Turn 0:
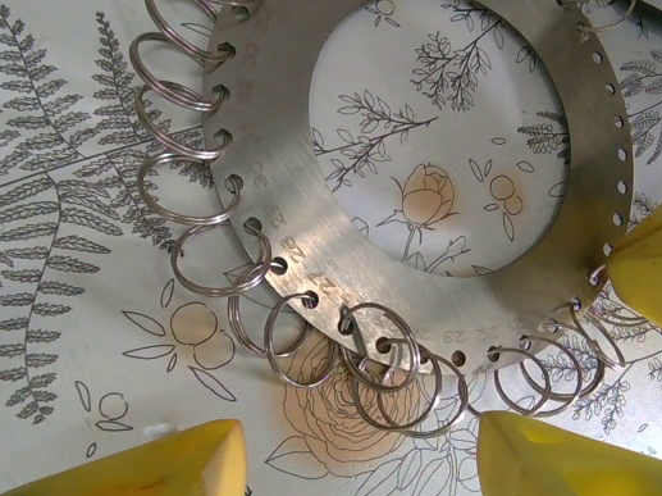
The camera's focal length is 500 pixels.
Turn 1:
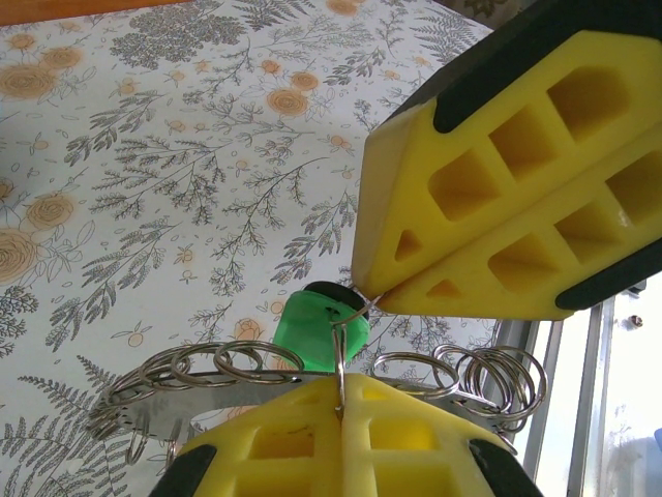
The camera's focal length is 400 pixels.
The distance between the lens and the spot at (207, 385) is 11.6cm.
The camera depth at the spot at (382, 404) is 7.6cm.
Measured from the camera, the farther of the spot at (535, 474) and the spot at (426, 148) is the spot at (535, 474).
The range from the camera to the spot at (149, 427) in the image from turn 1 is 13.5cm.
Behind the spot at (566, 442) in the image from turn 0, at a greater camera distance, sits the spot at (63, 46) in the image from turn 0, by 4.6cm.
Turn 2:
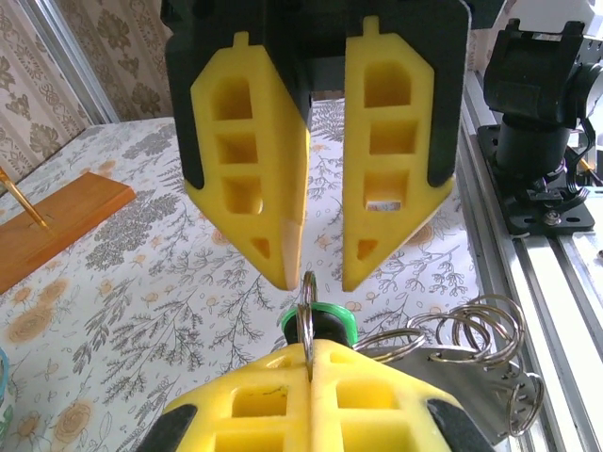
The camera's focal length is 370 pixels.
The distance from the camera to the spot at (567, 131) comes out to 34.2cm.
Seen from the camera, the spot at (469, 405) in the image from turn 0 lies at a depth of 13.7cm.
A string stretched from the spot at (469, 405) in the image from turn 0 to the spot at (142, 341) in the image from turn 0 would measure 8.7cm.
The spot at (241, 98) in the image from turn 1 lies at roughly 37.7cm from the camera.
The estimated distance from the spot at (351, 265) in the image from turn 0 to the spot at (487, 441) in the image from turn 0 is 5.9cm.
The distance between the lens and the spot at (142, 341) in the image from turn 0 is 11.5cm.
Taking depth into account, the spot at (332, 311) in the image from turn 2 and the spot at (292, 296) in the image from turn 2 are 23.6cm apart.
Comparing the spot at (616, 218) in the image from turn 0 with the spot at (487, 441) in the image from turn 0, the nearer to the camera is the spot at (487, 441) in the image from turn 0.
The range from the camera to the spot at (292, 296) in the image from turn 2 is 33.6cm.
